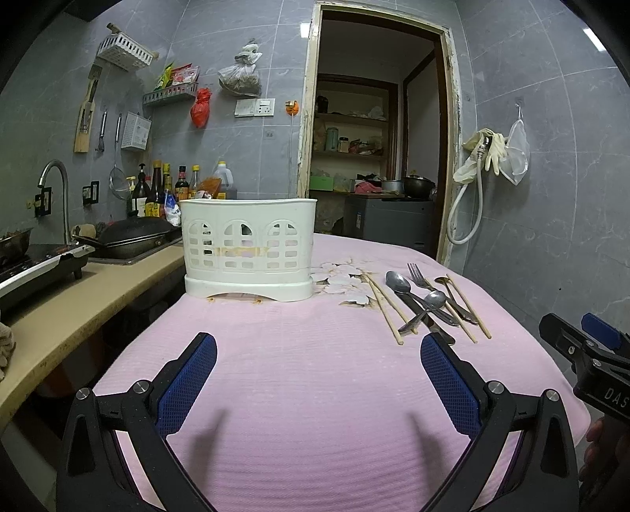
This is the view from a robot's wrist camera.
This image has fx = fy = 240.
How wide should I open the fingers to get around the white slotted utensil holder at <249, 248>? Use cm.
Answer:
11.8
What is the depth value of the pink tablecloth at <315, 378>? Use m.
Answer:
0.177
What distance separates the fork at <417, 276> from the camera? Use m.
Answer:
0.406
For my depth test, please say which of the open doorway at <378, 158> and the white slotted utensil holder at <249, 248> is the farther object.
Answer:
open doorway
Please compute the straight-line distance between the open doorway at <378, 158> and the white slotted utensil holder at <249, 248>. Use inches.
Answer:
87.7
